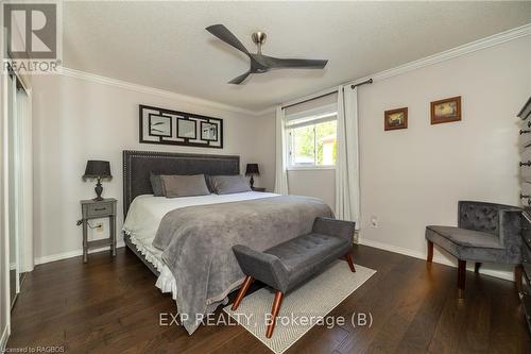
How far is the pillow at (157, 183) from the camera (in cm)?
327.0
